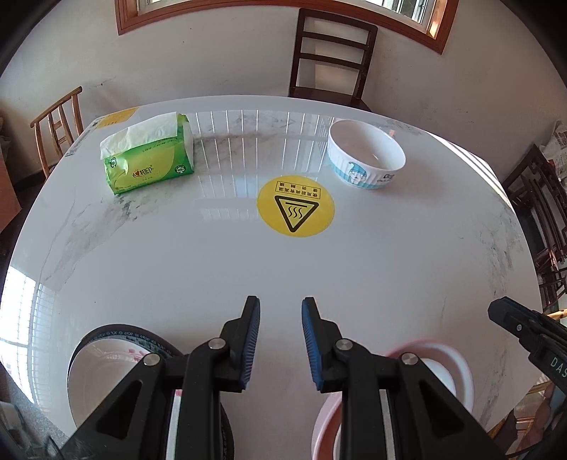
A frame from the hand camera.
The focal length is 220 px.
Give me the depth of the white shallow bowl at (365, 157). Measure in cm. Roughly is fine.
31
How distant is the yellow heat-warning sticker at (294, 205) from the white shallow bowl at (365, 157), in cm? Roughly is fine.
16
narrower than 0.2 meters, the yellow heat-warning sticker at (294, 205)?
Yes
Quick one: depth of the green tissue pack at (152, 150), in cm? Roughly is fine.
23
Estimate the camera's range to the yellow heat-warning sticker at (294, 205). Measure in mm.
270
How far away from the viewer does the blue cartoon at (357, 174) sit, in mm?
249
